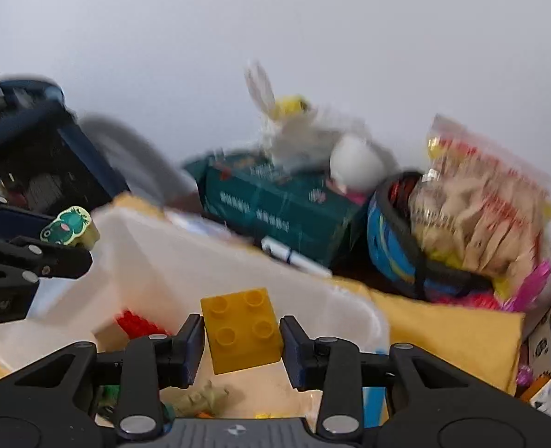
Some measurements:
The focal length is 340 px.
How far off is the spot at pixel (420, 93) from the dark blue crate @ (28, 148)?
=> ~68.6 cm
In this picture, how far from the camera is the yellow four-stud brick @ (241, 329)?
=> Approximately 11.9 cm.
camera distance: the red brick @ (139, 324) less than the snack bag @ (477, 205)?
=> Yep
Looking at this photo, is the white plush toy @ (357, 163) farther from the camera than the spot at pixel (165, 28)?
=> Nope
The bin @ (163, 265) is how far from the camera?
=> 29.8 cm or so.
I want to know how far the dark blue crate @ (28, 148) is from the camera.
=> 49.8 cm.
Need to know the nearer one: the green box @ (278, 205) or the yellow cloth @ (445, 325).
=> The closer one is the yellow cloth.
